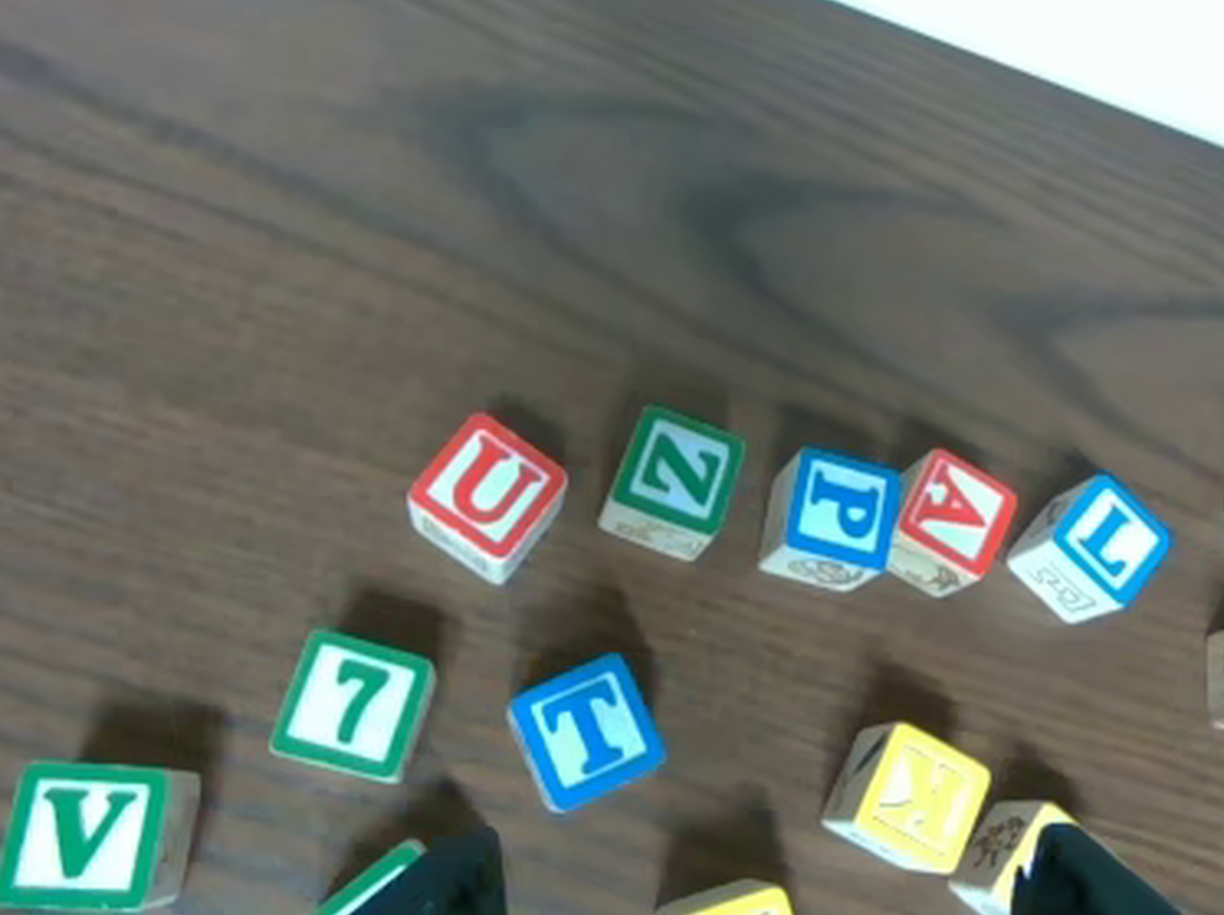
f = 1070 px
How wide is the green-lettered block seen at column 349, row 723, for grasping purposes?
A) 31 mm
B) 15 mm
A
